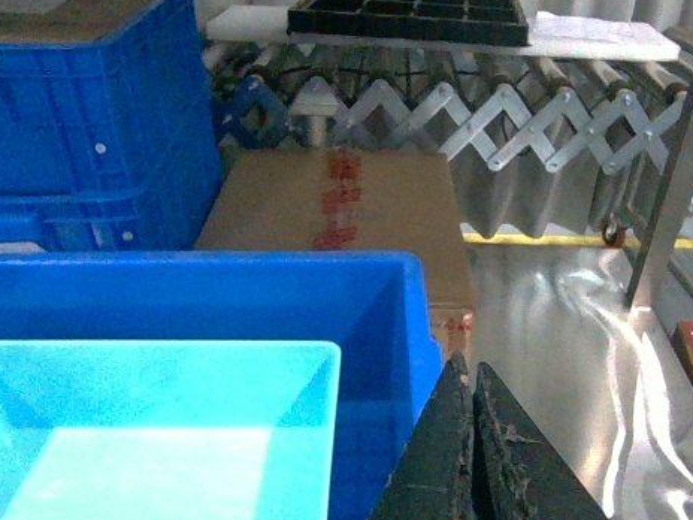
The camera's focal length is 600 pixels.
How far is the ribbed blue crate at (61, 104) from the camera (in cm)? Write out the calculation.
True span: about 15.2 cm
Edges: (46, 43), (83, 191)
Span in pixels = sqrt((83 - 46)^2 + (191 - 43)^2) = 153 px
Distance = focal length * true span / span in pixels = 600 * 15.2 / 153 = 59.6 cm
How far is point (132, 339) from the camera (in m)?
0.50
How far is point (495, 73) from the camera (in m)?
1.11
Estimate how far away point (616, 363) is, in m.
0.91
